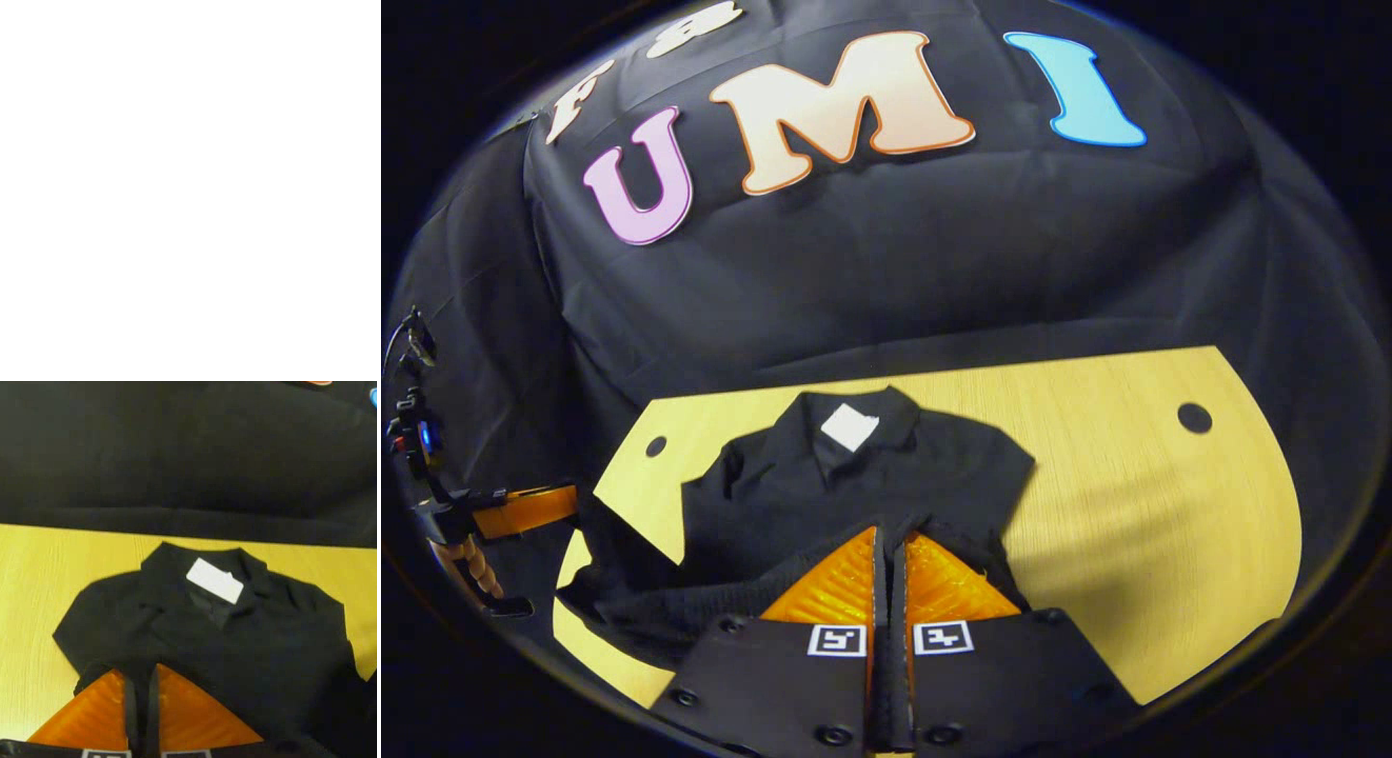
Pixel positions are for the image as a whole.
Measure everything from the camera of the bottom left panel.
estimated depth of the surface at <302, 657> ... 0.349 meters.
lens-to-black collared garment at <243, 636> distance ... 0.360 meters.
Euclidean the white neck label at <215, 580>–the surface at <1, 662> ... 0.299 meters.
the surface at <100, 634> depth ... 0.318 meters.
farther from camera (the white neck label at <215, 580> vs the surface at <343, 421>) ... The surface at <343, 421>.
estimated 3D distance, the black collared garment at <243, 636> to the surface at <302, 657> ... 0.082 meters.
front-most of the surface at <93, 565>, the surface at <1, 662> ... The surface at <1, 662>.
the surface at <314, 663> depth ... 0.344 meters.
